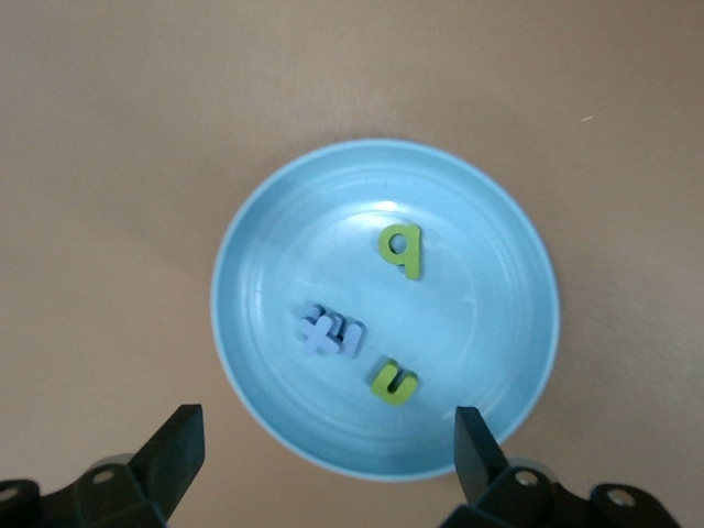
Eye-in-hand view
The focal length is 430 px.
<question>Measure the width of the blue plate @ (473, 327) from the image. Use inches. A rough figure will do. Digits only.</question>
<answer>8</answer>
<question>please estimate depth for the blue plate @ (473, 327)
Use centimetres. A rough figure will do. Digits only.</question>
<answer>25</answer>
